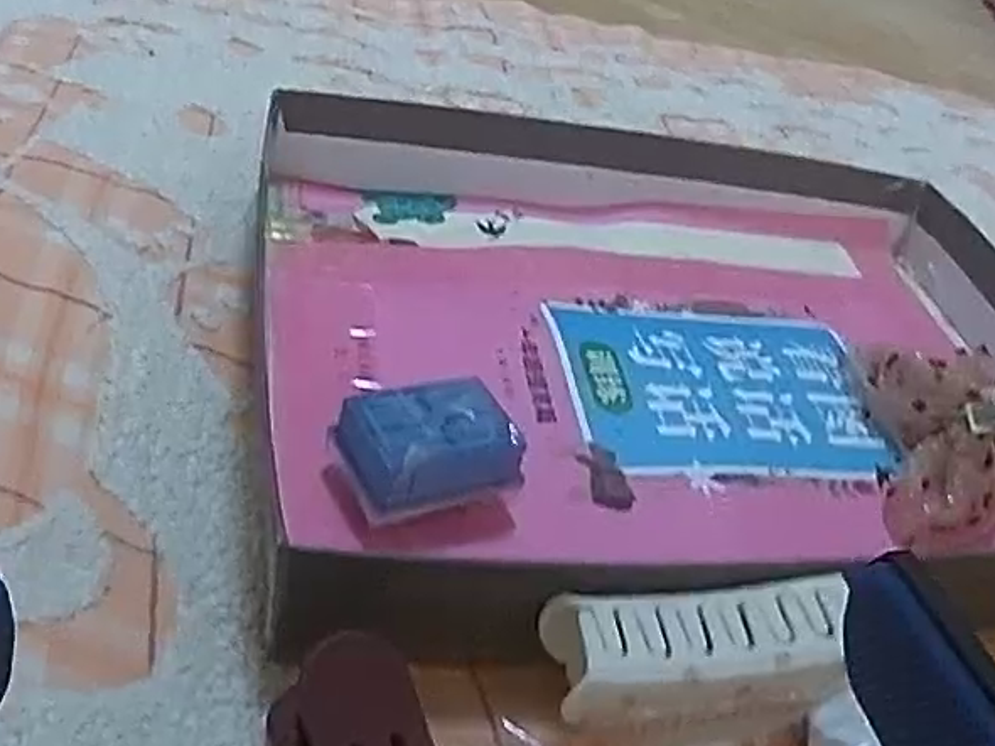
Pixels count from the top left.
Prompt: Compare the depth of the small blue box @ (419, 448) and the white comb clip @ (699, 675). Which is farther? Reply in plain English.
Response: Depth comparison of the small blue box @ (419, 448) and the white comb clip @ (699, 675): the farther is the small blue box.

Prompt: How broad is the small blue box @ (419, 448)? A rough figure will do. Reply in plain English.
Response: A grasp on the small blue box @ (419, 448) requires a jaw opening of about 4 cm.

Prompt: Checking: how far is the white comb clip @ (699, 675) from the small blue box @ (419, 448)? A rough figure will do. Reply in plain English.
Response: The segment joining the white comb clip @ (699, 675) and the small blue box @ (419, 448) has a length of 9 cm.

